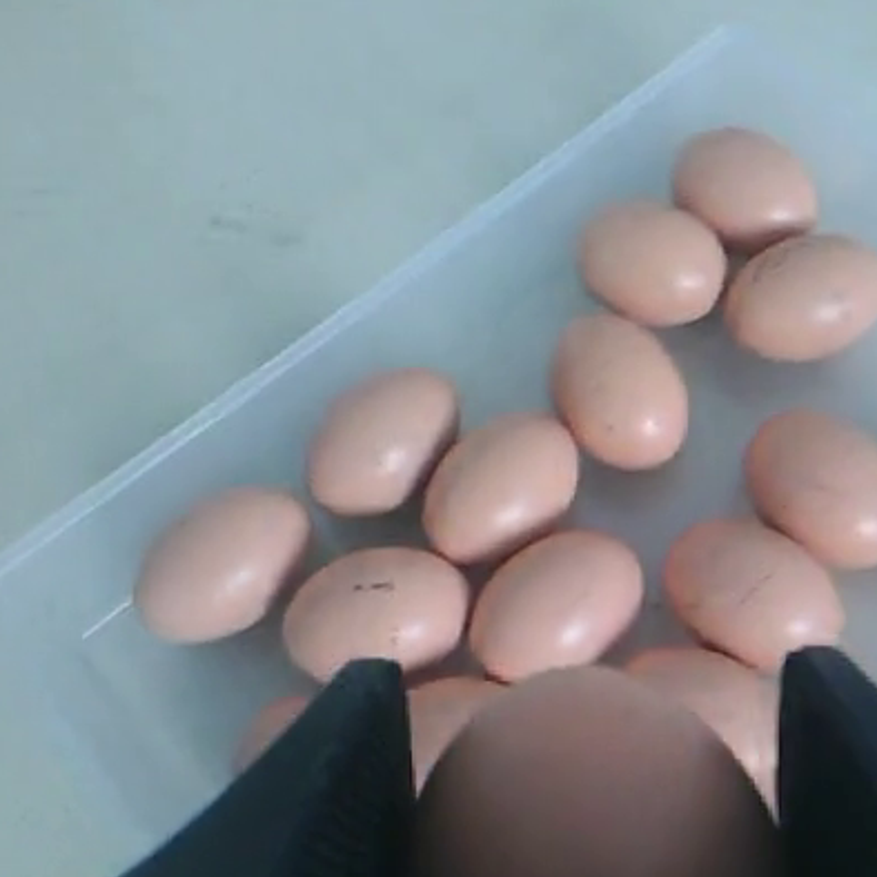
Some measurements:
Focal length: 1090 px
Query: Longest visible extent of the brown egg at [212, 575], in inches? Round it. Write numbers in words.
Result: two inches
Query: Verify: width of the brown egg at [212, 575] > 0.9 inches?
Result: yes
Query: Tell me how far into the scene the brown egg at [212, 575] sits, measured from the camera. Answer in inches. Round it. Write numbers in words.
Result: thirteen inches
